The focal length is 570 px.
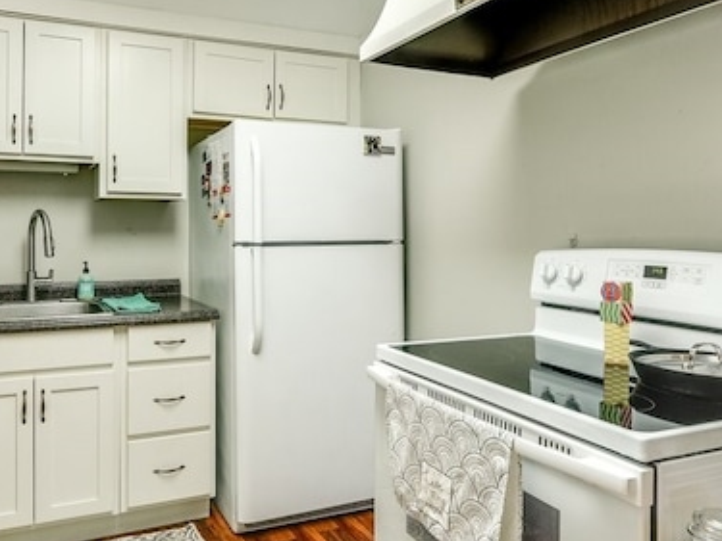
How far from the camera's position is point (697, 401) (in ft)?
3.82

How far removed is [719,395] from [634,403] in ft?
0.48

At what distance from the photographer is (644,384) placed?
125 cm

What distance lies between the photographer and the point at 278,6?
279 centimetres

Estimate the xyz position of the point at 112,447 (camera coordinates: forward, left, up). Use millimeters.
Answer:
(2171, 995, -707)

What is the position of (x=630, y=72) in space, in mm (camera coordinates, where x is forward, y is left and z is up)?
(1744, -751, 574)

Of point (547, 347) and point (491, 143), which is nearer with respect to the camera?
point (547, 347)

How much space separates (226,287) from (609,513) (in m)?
1.71

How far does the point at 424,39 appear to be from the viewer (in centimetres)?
168

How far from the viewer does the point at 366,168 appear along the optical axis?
2.47 metres

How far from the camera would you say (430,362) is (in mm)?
1381

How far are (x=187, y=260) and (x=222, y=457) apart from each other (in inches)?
39.5

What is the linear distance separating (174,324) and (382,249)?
954 mm

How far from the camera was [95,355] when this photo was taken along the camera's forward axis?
211 cm

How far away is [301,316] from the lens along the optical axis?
236cm

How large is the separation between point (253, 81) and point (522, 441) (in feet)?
7.22

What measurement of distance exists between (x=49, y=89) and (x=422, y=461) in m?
2.11

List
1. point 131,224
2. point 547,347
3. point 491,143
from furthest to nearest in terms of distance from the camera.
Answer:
point 131,224 → point 491,143 → point 547,347

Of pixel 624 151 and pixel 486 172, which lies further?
pixel 486 172

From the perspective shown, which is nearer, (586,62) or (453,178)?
(586,62)

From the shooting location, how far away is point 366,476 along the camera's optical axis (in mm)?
2588

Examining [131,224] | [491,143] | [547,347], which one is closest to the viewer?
[547,347]

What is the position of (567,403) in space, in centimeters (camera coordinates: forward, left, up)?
(113, -36, -24)
